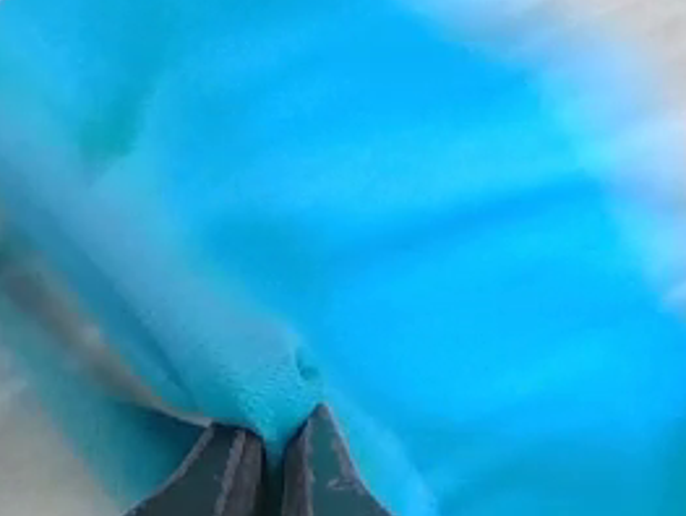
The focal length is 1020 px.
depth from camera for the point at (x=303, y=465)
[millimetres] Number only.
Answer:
113
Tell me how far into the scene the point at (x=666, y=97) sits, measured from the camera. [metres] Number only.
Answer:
0.491
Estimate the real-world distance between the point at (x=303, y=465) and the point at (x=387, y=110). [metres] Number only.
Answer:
0.293
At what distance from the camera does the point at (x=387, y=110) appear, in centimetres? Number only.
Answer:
39.5
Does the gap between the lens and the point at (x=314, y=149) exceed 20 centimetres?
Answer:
yes
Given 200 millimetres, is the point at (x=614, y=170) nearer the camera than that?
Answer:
no
